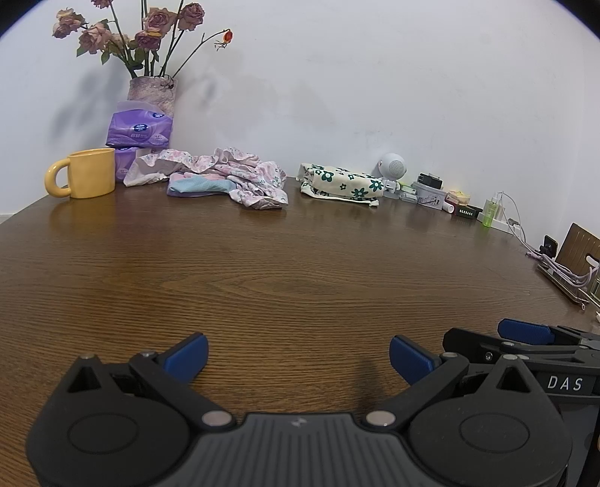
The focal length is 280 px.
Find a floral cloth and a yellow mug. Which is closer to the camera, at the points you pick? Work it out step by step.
Floral cloth: at (319, 181), depth ≈ 55.1 cm
Yellow mug: at (90, 169), depth ≈ 34.6 cm
Depths: 34.6 < 55.1
Answer: yellow mug
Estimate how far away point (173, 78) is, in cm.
51.1
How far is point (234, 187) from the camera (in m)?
0.474
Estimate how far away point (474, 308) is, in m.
0.264
